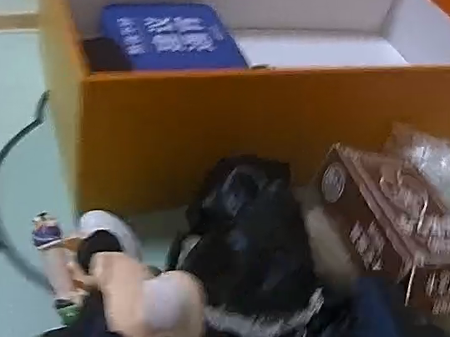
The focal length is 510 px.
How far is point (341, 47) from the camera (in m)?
0.323
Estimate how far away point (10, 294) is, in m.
0.154
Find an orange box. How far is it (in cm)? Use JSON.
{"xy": [286, 101], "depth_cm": 17.7}
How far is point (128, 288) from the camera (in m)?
0.110
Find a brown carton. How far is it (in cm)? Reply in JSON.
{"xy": [399, 230], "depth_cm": 14.9}
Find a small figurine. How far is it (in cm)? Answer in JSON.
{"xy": [144, 301], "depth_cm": 10.9}
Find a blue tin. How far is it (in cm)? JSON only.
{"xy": [174, 38], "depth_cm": 23.9}
